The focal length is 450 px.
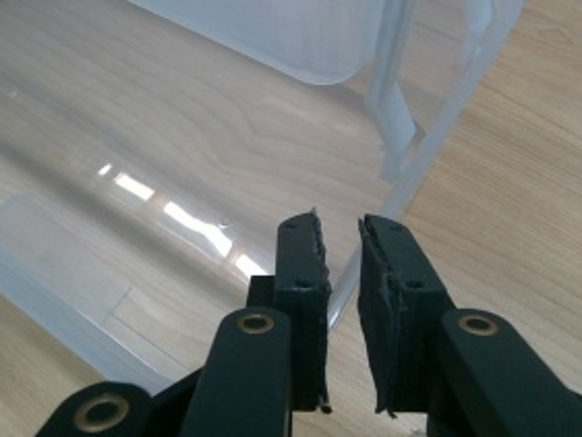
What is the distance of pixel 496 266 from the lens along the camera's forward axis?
215 mm

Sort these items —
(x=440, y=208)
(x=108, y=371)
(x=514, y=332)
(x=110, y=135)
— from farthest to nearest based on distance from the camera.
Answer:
(x=110, y=135), (x=440, y=208), (x=108, y=371), (x=514, y=332)

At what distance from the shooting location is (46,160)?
254 millimetres

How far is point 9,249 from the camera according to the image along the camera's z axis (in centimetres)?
23.2

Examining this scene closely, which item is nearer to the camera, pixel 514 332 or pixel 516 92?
pixel 514 332

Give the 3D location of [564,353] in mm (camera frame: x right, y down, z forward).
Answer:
(121, 60, 195)

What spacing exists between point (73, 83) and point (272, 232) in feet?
0.529

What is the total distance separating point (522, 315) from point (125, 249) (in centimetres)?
19.4

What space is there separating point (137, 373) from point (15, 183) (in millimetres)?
130

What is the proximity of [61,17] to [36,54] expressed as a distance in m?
0.034

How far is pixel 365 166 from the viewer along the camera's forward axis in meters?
0.242

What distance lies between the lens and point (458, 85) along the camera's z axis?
0.259 meters

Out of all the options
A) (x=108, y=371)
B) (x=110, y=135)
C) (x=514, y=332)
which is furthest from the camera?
(x=110, y=135)

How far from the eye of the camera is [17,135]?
26.3 cm

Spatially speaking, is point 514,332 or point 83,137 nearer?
point 514,332

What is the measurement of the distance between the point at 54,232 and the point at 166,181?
0.062 metres

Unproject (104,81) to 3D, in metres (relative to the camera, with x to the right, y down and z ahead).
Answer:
(-0.114, -0.084, 0.278)

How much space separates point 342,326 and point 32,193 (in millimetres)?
180

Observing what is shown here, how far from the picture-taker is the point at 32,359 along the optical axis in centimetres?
20.6

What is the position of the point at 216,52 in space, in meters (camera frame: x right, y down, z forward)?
(-0.046, -0.104, 0.284)

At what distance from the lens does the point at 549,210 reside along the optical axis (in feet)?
0.742

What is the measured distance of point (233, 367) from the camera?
0.063 metres

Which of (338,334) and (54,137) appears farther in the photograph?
(54,137)
